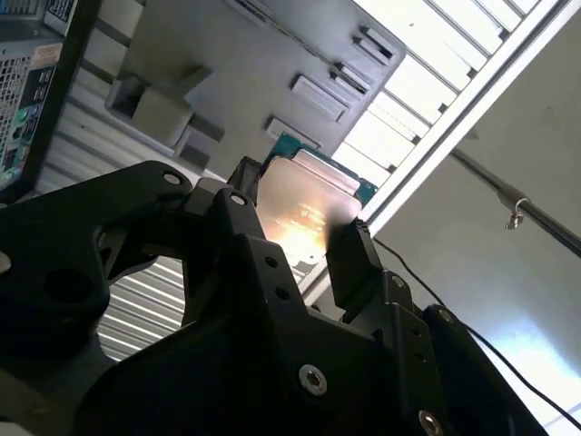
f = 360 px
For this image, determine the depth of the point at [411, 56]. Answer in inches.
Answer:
13.5
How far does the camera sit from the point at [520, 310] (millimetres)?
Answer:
1645
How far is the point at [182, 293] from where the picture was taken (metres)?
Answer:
0.479
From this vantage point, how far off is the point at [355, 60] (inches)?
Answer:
13.1
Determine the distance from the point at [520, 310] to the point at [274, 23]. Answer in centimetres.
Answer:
182.0
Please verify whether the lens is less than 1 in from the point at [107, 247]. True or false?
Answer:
false
